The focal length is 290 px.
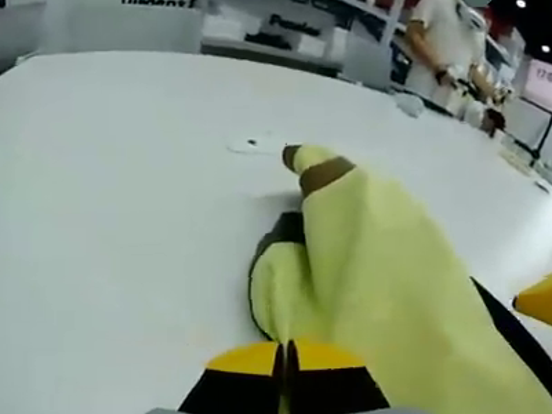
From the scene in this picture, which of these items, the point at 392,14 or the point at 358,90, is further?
the point at 392,14

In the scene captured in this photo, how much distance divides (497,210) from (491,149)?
873mm

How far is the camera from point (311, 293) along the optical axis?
0.456 ft

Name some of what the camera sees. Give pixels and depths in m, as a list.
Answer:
- white table (72, 239): 0.155 m
- brown cuff (323, 170): 0.185 m
- yellow garment (389, 279): 0.128 m

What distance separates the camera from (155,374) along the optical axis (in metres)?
0.11

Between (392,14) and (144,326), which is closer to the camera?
(144,326)

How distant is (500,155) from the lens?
3.273 ft

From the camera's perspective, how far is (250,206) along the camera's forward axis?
0.766 ft

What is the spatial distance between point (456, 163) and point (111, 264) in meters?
0.65

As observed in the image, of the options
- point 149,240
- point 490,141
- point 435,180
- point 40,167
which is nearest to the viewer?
point 149,240

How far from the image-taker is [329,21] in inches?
96.62

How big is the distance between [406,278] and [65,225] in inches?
8.20

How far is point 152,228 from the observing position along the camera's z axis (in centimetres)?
18.6

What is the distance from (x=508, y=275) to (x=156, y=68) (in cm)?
70.0

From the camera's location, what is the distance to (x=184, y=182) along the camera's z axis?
0.774ft

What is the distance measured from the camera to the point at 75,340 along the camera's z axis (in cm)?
10.8

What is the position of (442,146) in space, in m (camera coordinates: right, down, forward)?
(0.413, -0.150, 0.634)

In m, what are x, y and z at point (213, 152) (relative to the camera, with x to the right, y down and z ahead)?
(-0.064, -0.056, 0.291)
